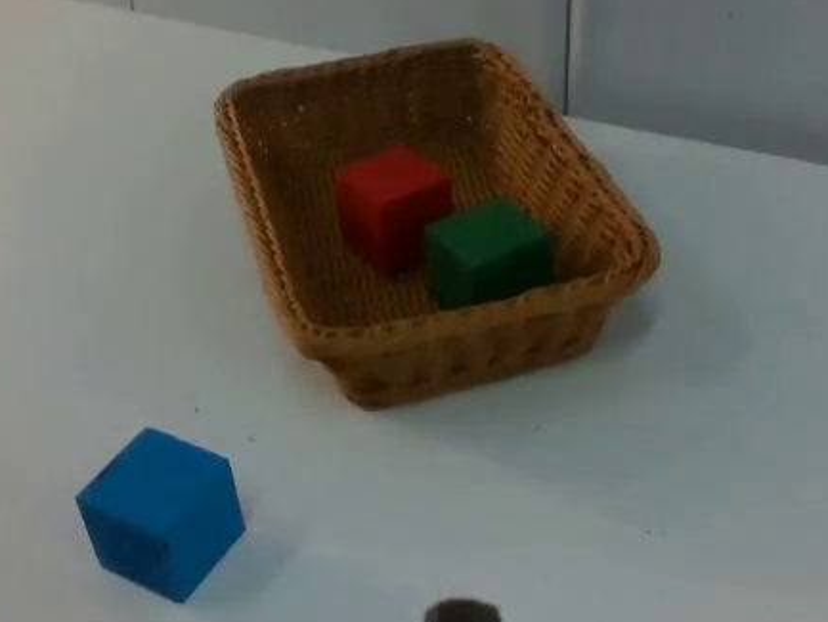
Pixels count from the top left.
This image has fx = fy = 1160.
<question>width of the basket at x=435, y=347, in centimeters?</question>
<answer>19.4 cm</answer>
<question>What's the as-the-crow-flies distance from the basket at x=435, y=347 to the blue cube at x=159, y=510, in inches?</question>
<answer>6.1 in</answer>
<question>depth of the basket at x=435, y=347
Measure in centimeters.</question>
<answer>56.2 cm</answer>
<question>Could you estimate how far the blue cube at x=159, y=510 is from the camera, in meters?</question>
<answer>0.496 m</answer>
